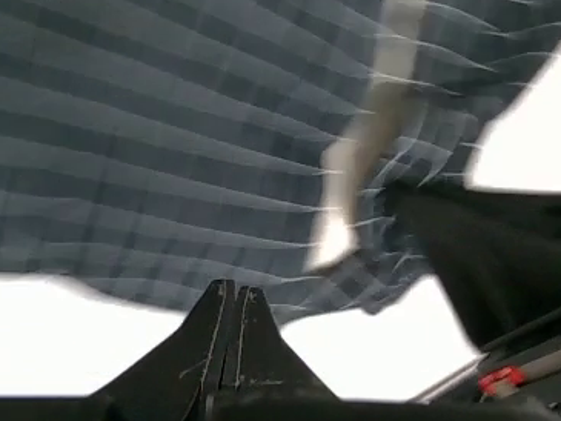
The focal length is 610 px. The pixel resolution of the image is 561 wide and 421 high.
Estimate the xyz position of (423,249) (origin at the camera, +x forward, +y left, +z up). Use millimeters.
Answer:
(270, -63, -17)

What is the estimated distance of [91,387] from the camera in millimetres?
342

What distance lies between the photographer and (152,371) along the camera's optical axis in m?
0.089

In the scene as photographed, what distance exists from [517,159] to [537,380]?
13.75 inches

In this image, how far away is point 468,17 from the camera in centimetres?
32.3

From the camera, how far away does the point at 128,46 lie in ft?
0.711

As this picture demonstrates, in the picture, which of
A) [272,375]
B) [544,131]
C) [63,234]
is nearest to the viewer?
[272,375]

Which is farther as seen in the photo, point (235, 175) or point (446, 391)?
point (446, 391)

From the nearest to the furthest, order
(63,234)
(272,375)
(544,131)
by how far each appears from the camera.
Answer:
1. (272,375)
2. (63,234)
3. (544,131)

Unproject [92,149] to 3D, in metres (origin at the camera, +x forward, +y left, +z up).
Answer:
(0.228, 0.071, 0.023)

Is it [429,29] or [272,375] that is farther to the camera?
[429,29]

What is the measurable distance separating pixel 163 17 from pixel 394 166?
15.5cm

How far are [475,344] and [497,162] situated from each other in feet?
0.987

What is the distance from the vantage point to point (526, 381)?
227 millimetres

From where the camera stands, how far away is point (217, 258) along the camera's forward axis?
29.2cm

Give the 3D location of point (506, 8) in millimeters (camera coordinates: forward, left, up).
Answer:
(334, -123, 110)

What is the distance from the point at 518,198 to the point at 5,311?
24.1 centimetres

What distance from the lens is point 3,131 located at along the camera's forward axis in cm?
20.5

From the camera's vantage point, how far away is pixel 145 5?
21.3 centimetres

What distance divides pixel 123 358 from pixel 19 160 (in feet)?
0.557

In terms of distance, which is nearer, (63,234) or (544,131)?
(63,234)

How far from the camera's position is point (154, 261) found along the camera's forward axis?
27.4cm

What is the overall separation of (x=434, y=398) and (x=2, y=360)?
435mm
